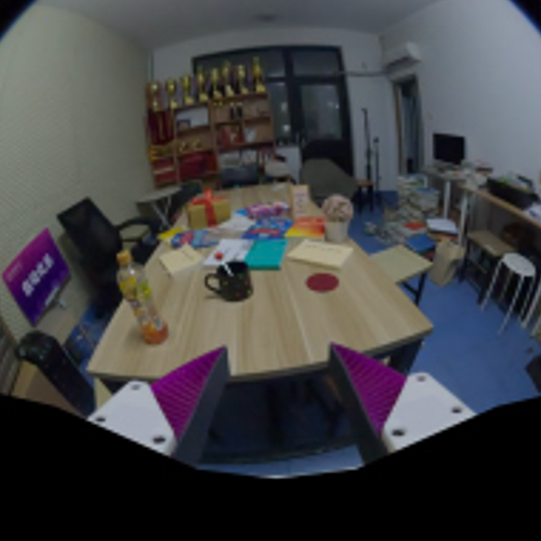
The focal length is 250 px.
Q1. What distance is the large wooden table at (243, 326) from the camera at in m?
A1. 0.57 metres

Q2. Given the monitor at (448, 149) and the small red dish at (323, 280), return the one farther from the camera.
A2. the monitor

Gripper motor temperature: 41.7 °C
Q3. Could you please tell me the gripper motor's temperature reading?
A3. The gripper motor's temperature reading is 41.7 °C.

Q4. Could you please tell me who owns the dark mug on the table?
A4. I'm sorry, but the photo can't show who owns the mug.

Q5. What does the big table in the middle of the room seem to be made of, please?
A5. Its top seems to be made of light-coloured wood or a wood-effect board.

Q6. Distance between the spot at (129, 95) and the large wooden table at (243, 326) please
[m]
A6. 3.30 metres

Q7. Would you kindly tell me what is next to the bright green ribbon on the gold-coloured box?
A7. The ribbon on the gold-coloured box is actually red rather than green, and colourful papers or booklets lie beside it.

